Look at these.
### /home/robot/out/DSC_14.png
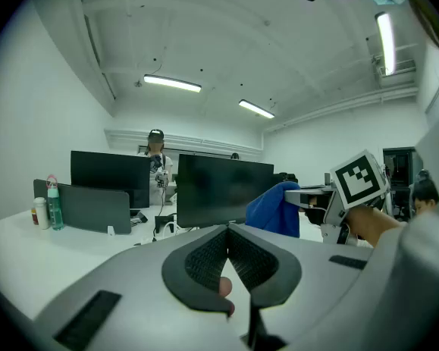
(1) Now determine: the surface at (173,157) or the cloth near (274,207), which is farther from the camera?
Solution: The surface at (173,157)
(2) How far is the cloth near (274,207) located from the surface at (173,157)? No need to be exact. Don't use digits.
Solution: Three hundred sixty-nine centimetres
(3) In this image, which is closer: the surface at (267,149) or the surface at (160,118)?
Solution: The surface at (160,118)
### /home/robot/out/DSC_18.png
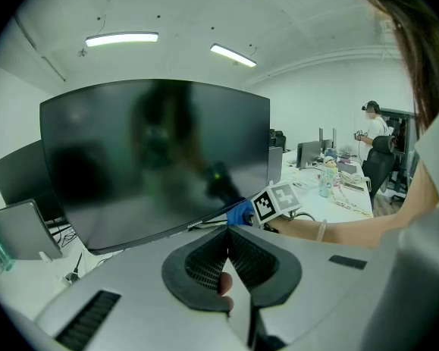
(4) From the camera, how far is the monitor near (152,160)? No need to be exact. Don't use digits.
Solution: Twenty-one centimetres
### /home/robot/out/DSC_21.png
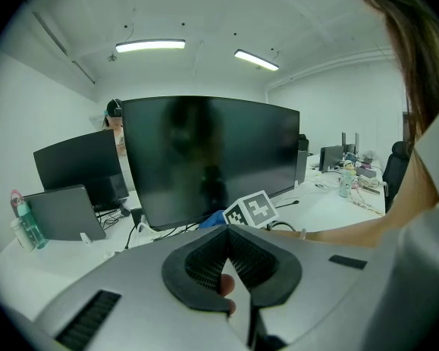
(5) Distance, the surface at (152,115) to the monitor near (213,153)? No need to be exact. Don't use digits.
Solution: Eighteen centimetres
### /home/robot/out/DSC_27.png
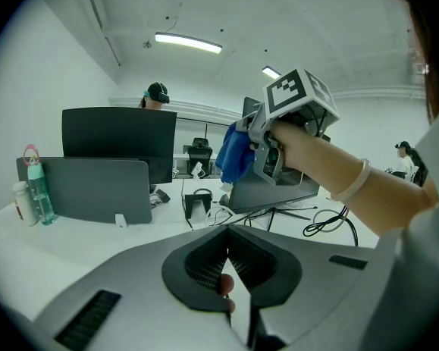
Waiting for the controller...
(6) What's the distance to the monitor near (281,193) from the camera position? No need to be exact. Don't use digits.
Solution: Forty-three centimetres
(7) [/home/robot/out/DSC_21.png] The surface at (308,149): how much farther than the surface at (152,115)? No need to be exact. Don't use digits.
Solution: Two hundred thirty-six centimetres
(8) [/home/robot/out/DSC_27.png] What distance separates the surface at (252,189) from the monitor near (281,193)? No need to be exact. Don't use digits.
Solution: Sixteen centimetres
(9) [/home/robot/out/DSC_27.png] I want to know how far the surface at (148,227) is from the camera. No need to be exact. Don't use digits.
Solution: Thirty-nine centimetres
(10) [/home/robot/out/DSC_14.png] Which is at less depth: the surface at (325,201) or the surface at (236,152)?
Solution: The surface at (325,201)
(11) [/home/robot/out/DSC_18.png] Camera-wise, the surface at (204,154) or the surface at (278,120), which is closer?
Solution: The surface at (204,154)
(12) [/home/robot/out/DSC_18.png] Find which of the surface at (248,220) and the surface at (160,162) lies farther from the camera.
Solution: The surface at (248,220)
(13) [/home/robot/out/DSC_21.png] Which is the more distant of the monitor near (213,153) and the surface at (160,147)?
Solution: The monitor near (213,153)
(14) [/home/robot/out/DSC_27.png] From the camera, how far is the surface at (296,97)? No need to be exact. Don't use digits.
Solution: Ten centimetres
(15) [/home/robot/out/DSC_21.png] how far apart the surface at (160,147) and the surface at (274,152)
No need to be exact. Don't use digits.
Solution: Thirty-seven centimetres
